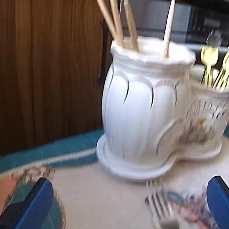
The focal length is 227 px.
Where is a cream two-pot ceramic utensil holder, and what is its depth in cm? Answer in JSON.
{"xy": [149, 109], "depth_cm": 20.4}
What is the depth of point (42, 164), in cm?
26.4
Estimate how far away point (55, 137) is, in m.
0.542
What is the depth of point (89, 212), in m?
0.220
